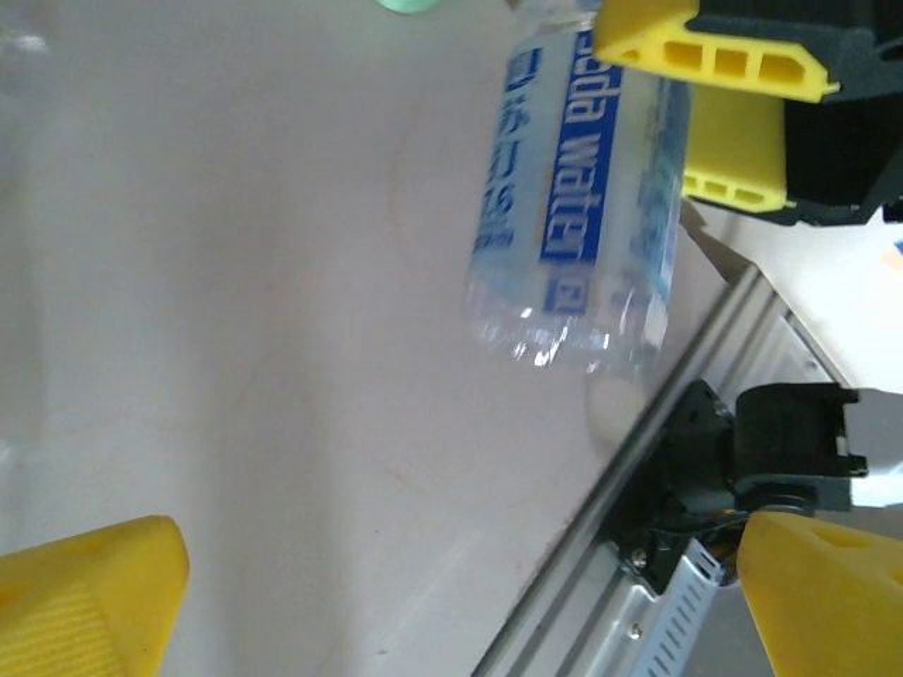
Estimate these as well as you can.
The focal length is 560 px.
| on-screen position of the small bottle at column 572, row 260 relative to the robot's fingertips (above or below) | above |
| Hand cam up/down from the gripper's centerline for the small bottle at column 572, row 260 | up |
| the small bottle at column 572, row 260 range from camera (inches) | 6 |
